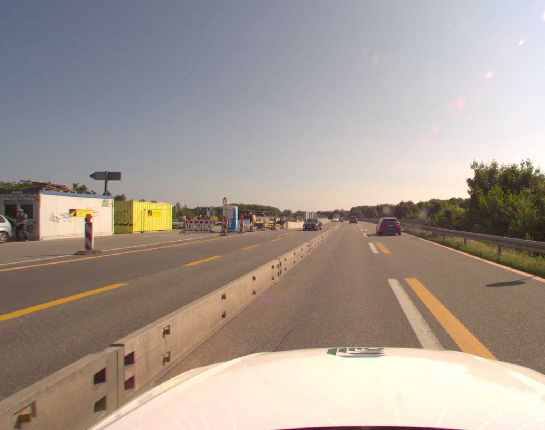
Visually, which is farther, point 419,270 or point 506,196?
point 506,196

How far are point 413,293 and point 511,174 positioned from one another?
23.1 metres

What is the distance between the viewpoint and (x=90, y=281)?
9.71 m

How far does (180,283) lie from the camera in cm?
904

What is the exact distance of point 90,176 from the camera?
36.4 metres

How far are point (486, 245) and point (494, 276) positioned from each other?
715 cm

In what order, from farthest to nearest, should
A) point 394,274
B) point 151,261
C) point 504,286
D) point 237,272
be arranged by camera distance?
1. point 151,261
2. point 237,272
3. point 394,274
4. point 504,286

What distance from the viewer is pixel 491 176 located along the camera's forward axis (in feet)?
74.0

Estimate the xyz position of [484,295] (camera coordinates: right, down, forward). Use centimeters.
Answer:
(405, 153, 594)

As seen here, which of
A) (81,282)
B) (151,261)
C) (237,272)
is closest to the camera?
(81,282)

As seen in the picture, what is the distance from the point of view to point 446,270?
351 inches

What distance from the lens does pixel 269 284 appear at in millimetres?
7821

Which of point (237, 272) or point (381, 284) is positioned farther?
point (237, 272)

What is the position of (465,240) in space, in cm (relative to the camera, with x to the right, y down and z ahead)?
(940, 126, 1528)

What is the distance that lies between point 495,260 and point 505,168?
700 inches

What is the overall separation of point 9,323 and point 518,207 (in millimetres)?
22425

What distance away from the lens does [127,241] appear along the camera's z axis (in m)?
22.1

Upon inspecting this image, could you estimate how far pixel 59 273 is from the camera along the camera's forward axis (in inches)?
430

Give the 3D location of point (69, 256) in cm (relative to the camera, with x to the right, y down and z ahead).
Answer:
(-700, 147, 1457)

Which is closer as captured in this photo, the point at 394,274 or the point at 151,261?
the point at 394,274

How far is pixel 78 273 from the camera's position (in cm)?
1088

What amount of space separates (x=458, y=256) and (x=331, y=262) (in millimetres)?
4853

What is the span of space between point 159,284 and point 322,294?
4.16m
